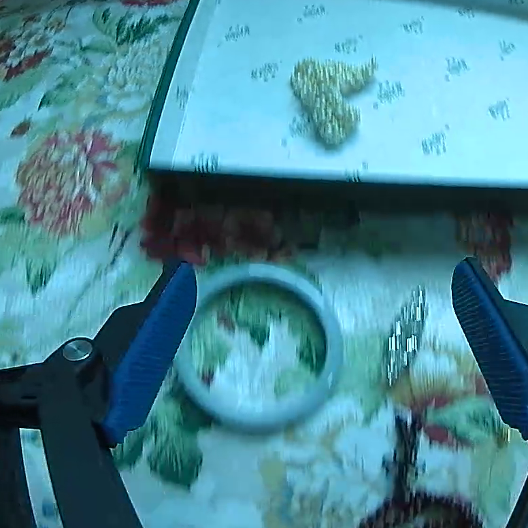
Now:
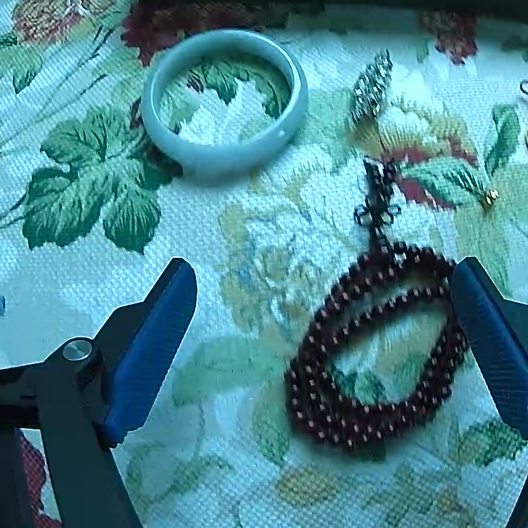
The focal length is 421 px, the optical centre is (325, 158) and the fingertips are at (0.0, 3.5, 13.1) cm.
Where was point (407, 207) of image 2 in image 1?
[430, 451]
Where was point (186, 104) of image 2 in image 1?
[218, 347]
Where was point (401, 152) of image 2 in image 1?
[428, 398]
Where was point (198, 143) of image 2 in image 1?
[234, 397]
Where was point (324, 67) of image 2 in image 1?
[358, 304]
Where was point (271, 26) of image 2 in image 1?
[302, 246]
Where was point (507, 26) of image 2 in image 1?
out of view
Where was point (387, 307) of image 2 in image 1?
out of view
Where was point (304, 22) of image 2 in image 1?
[337, 238]
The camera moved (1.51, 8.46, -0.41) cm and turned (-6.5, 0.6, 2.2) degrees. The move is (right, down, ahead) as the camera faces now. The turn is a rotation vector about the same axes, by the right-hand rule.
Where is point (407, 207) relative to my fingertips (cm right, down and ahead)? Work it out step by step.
Match in image 1: (430, 451)
Lens distortion: too large to triangulate
Depth ≈ 15.7 cm
Right of the camera = (x - centre x) × depth / focal length = (407 - 325) × 15.7 / 421 = 3.1 cm
Down from the camera = (y - centre y) × depth / focal length = (207 - 158) × 15.7 / 421 = 1.8 cm
Offset = (right, down, depth) - fingertips = (3.1, 1.8, 15.7) - (0.0, 3.5, 13.1) = (3.1, -1.7, 2.6) cm
Between the fingers? no
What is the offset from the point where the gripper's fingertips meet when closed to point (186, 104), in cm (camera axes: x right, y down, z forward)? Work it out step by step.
Match in image 1: (218, 347)
Lens distortion: too large to triangulate
Depth ≈ 17.1 cm
Right of the camera ≈ -5.9 cm
Down from the camera ≈ -2.3 cm
Offset = (right, down, depth) - fingertips = (-5.9, -2.3, 17.1) - (0.0, 3.5, 13.1) = (-5.9, -5.8, 4.0) cm
Between the fingers? no
